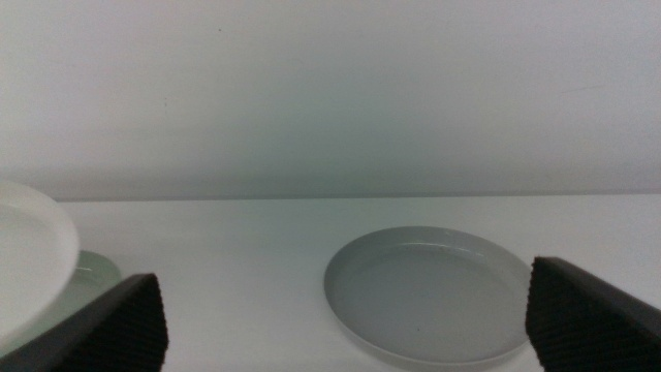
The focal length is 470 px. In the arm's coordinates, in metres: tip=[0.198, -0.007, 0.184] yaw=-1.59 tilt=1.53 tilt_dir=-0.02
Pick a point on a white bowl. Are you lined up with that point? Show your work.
White bowl: pixel (37, 227)
Where the gripper would land if lowered vertically: below the image
Error right in the image ≈ -0.257 m
Error up in the image ≈ 0.256 m
Image right, in the arm's axes = (cos(yaw), sin(yaw)) = (cos(-1.59), sin(-1.59)) = (-0.019, -1.000)
Image up, in the arm's axes = (-sin(yaw), cos(yaw)) = (1.000, -0.019)
Move = error right × image right + error up × image up = -0.257 × (-0.019, -1.000) + 0.256 × (1.000, -0.019) = (0.261, 0.252) m
Target = tip + move = (0.198, -0.007) + (0.261, 0.252) = (0.459, 0.245) m
Length of the move = √(0.261² + 0.252²) = 0.363 m
Lined up (within 0.02 m)? 0.363 ≥ 0.02, so no
